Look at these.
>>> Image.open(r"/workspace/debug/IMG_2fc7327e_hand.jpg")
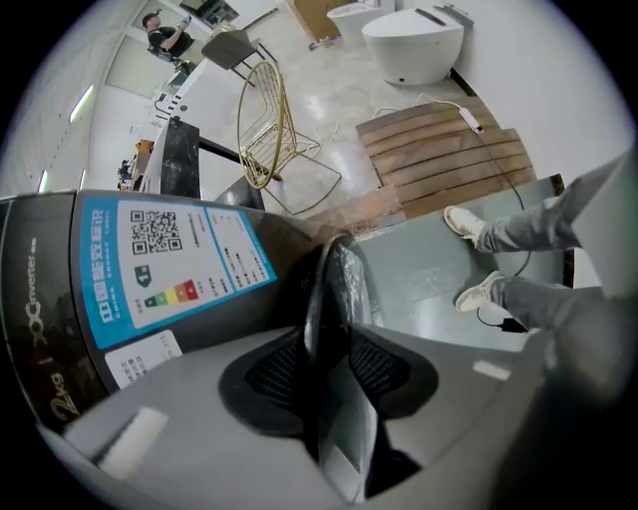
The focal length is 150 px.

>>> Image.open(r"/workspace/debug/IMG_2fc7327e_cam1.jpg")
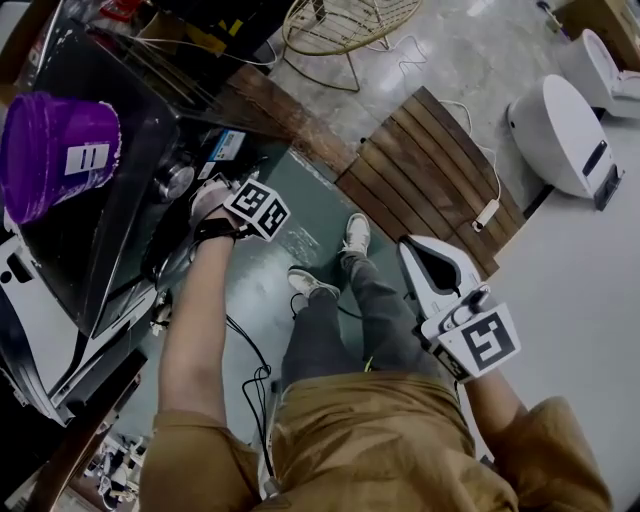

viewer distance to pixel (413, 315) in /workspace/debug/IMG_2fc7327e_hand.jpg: 0.56m
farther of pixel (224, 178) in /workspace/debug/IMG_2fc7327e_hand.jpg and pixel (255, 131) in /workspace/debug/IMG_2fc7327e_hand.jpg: pixel (224, 178) in /workspace/debug/IMG_2fc7327e_hand.jpg
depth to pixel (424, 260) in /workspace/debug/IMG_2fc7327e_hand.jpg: 0.55m
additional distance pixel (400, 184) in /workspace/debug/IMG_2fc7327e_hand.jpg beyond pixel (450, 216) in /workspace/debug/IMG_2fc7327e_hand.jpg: 0.16m
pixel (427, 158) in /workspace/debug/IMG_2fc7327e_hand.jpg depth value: 0.59m
